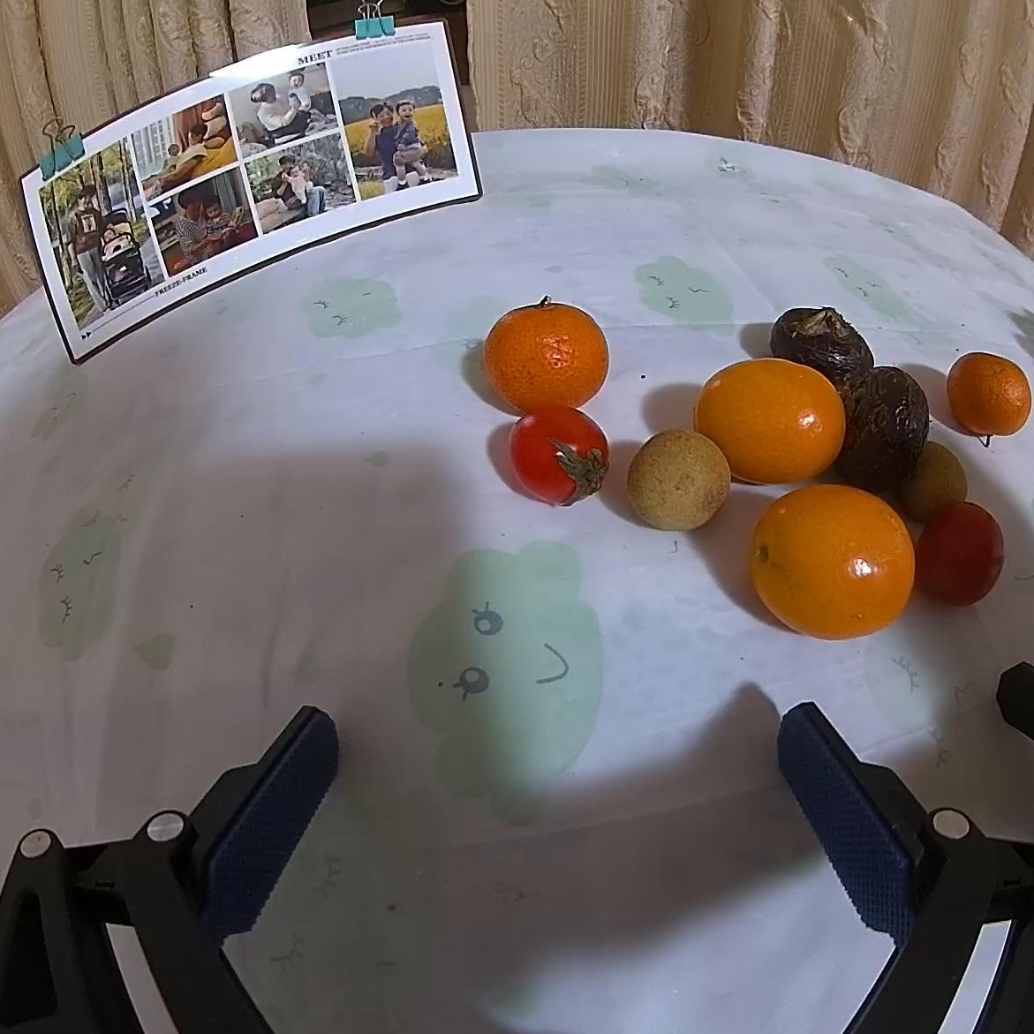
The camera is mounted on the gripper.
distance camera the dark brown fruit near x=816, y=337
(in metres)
Its depth is about 0.173 metres.
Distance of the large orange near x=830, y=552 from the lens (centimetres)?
10.7 centimetres, roughly.
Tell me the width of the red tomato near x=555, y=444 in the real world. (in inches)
Roughly 1.0 inches.
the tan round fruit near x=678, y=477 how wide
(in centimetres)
The tan round fruit near x=678, y=477: about 2.7 centimetres.
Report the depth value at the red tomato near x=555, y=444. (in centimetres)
13.5 centimetres.
